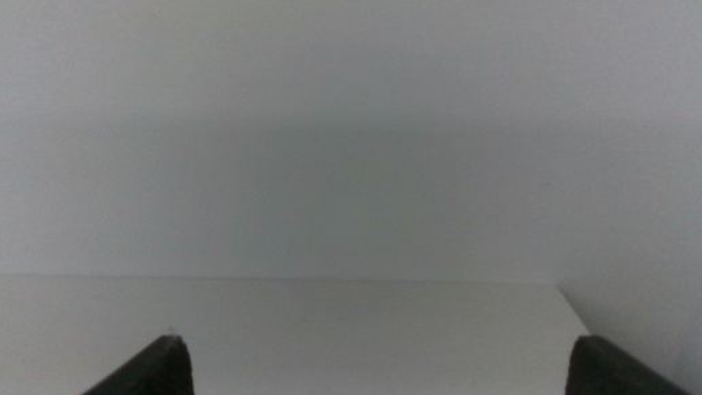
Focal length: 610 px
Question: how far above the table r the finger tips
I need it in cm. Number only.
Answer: 21.6

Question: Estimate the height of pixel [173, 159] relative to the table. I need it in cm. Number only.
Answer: 13.5

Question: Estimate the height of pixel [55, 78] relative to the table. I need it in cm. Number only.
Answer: 21.5

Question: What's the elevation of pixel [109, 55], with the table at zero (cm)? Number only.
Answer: 23.8

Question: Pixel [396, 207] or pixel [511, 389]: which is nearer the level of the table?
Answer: pixel [511, 389]

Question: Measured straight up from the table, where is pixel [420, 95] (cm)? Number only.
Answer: 20.5

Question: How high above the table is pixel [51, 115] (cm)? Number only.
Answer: 17.8

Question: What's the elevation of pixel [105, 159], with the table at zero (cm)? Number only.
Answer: 13.3

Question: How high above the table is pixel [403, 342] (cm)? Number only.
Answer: 0.0

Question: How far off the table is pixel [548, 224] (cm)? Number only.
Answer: 7.0

